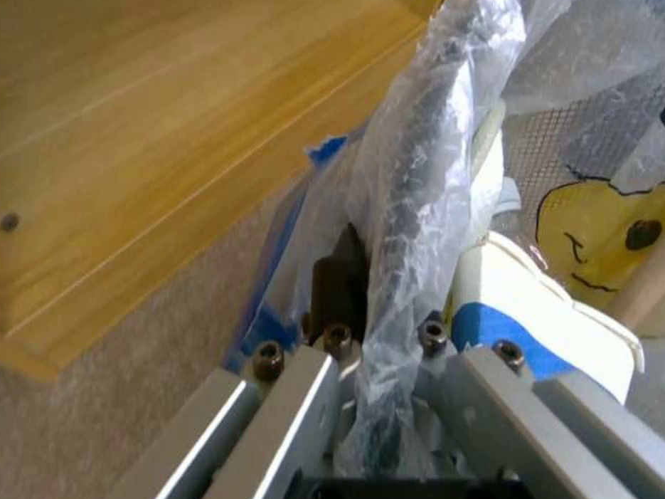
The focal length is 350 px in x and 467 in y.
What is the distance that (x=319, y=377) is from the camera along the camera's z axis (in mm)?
85

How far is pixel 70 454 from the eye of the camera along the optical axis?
295 millimetres

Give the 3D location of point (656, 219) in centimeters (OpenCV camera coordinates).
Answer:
(19.4, -1.3, 20.7)

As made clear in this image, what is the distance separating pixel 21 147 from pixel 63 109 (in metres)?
0.04

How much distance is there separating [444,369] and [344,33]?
16.69 inches

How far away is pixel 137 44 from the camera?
372 millimetres

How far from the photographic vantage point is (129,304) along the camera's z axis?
33.9 cm

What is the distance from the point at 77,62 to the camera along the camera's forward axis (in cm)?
34.3

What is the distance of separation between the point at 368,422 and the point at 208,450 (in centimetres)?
4.4

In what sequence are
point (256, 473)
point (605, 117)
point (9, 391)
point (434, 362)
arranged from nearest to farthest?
point (256, 473) → point (434, 362) → point (605, 117) → point (9, 391)

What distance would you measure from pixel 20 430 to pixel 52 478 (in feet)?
0.15

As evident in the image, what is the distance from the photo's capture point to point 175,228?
327 millimetres

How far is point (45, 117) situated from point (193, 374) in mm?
223

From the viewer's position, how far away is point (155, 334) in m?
0.35

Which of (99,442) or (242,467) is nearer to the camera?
(242,467)

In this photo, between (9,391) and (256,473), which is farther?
(9,391)

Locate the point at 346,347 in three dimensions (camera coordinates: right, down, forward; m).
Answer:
(0.004, 0.022, 0.102)

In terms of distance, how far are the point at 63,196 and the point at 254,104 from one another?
187 millimetres

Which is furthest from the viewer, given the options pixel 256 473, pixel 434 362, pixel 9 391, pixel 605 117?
pixel 9 391

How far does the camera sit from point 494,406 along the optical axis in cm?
7.7

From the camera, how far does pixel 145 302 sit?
0.35 m

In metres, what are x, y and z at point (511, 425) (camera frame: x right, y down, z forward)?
(0.037, 0.028, 0.072)
